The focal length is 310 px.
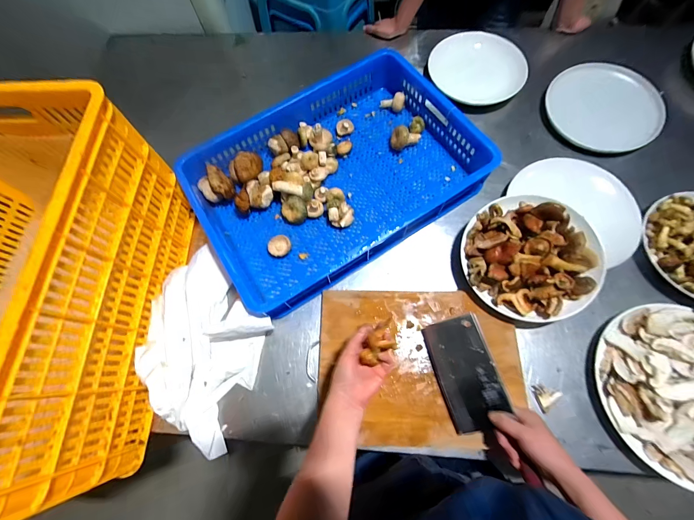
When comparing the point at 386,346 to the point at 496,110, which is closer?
the point at 386,346

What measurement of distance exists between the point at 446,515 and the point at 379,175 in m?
0.645

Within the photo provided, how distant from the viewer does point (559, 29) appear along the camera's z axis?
94.4 cm

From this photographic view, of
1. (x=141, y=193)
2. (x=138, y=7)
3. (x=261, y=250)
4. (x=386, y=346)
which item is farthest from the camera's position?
(x=138, y=7)

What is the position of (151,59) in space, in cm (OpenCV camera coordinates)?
(-61.9, -63.6, 96.9)

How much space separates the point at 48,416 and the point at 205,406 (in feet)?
0.733

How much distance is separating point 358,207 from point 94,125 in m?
0.484

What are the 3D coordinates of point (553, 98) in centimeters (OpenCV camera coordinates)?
(93.9, -73.4, 138.6)

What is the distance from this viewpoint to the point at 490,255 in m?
0.593

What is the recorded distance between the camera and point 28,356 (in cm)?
36.8

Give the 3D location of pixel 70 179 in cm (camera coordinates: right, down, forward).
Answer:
(-37.1, -10.8, 41.0)

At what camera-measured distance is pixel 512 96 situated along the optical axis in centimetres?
82.2

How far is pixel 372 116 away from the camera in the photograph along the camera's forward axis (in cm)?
79.9

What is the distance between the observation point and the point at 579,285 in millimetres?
565

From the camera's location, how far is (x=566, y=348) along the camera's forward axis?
23.19 inches

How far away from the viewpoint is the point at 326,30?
1.078 metres

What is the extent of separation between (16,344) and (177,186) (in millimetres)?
400

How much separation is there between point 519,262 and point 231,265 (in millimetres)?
532

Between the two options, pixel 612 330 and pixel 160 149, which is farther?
pixel 160 149

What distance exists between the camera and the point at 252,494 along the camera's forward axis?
1163 millimetres

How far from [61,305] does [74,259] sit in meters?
0.066

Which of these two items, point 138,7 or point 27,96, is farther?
point 138,7

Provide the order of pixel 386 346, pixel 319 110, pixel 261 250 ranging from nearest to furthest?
pixel 386 346 < pixel 261 250 < pixel 319 110
